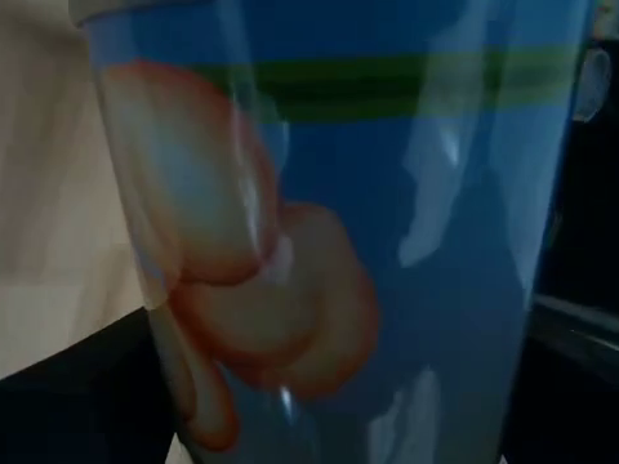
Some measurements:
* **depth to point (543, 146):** 65 millimeters
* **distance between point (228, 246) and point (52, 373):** 32 millimeters
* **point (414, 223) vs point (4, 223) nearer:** point (414, 223)
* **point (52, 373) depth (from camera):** 59 millimeters
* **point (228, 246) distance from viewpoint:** 63 millimeters
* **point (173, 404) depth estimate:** 75 millimeters
